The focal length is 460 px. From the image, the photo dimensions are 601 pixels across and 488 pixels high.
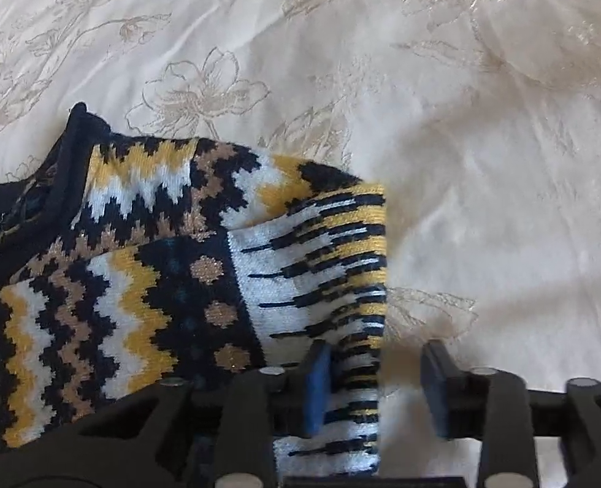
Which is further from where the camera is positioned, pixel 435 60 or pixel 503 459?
pixel 435 60

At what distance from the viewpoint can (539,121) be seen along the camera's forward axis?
161mm

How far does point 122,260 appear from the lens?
18.5 cm

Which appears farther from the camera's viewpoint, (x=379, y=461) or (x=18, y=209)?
(x=18, y=209)

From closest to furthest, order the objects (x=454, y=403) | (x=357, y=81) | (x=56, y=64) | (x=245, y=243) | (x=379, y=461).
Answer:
(x=454, y=403) → (x=379, y=461) → (x=245, y=243) → (x=357, y=81) → (x=56, y=64)

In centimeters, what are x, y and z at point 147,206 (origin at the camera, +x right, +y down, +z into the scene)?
(-6.9, -1.6, 19.8)

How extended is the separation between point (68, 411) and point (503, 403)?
167 millimetres

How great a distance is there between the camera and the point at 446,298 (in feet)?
0.504

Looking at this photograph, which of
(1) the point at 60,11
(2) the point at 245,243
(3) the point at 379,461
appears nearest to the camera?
(3) the point at 379,461

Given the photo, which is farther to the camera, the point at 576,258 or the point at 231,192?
the point at 231,192

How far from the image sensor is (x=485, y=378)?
0.092 meters

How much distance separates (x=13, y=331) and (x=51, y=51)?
0.694 feet

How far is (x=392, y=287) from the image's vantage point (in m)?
0.161

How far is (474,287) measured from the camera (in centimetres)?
15.2

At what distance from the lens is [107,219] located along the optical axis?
20.1 cm

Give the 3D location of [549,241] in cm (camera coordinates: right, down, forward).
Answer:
(8.9, -0.1, 14.8)

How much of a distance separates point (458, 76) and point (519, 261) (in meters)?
0.088

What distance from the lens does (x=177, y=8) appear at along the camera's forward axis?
0.261 m

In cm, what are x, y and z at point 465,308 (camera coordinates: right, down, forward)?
(5.7, 2.3, 15.0)

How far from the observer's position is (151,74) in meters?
0.239

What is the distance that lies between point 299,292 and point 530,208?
91 millimetres

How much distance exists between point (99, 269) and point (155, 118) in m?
0.085

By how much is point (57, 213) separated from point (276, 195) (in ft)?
0.379
